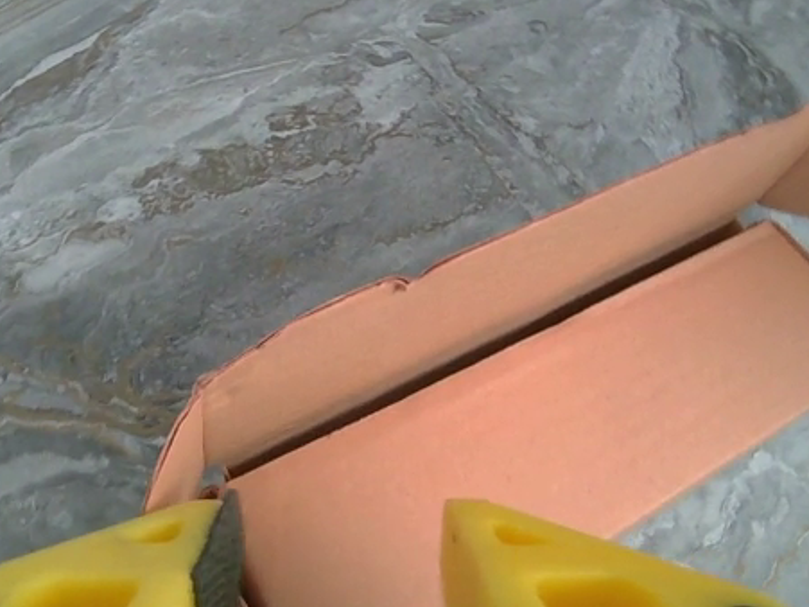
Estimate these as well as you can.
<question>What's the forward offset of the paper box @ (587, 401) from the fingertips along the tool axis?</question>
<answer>4.3 centimeters.</answer>
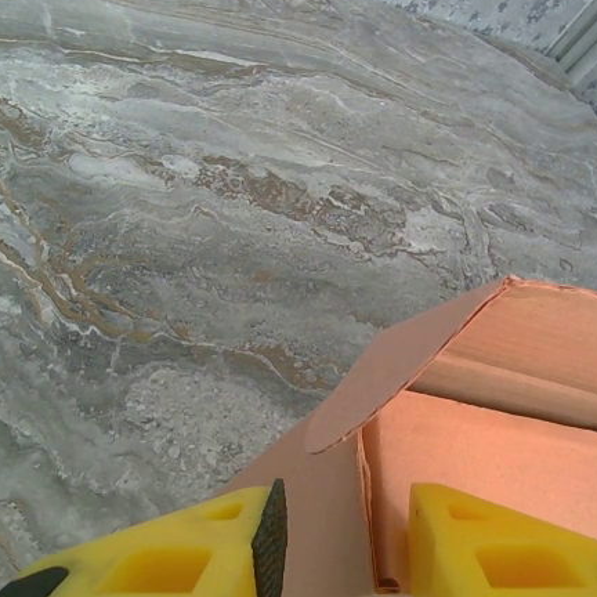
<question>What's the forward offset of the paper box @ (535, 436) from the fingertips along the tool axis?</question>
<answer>3.2 centimeters.</answer>
